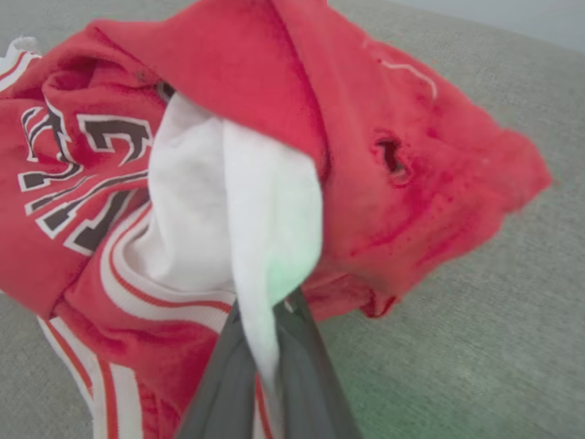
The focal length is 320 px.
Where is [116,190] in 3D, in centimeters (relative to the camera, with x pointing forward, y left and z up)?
(12.8, 7.3, 1.2)

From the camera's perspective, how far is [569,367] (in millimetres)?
133

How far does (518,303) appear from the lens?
0.475ft

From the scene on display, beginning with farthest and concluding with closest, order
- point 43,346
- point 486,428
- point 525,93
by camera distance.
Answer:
point 525,93 > point 43,346 > point 486,428

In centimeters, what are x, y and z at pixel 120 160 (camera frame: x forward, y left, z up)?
(14.0, 7.8, 2.7)

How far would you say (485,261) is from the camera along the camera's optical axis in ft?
0.505

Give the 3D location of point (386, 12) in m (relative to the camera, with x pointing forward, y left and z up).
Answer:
(0.276, -0.079, 0.175)

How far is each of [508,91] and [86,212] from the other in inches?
10.11

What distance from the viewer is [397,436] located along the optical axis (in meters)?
0.124

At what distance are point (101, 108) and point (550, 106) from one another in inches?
10.20

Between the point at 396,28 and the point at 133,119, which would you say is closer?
the point at 133,119

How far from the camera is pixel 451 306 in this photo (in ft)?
0.473

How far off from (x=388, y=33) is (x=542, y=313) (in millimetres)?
220

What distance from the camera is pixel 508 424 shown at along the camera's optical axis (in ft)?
0.409

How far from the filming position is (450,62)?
23.5 centimetres

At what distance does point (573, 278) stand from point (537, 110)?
115mm

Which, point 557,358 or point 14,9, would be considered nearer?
point 557,358

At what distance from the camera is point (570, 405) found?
0.417ft

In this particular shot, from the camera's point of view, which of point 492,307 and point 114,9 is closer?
point 492,307

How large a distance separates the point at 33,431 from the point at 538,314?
0.225 meters

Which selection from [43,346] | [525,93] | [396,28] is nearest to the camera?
[43,346]

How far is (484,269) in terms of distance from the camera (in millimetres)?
152

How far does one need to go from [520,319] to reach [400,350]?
2.06 inches
